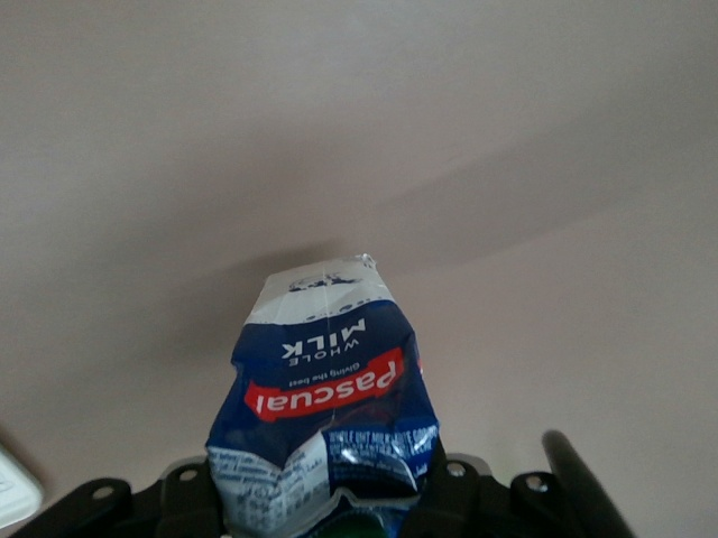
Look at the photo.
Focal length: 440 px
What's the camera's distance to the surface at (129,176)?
362 mm
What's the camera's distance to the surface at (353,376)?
144 mm
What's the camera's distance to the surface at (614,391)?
521 mm
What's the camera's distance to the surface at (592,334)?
482 mm
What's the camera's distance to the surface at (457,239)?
417 mm
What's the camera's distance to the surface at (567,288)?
453 mm
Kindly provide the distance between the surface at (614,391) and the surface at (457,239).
296 mm
